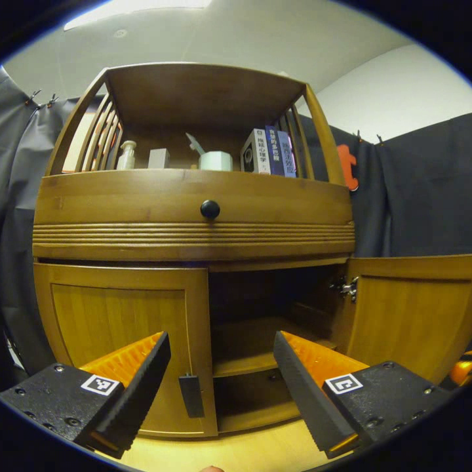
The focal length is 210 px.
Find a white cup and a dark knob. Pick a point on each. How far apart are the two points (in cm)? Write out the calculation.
White cup: at (215, 161), depth ≈ 43.3 cm
Dark knob: at (210, 208), depth ≈ 27.0 cm
Gap across the image ≈ 14.7 cm
Depth gap = 43.3 - 27.0 = 16.3 cm
Distance = √(gap across the image² + depth gap²) = √(14.7² + 16.3²) = 21.9 cm
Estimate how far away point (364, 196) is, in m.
0.811
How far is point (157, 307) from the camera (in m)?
0.261
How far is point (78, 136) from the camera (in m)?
0.585
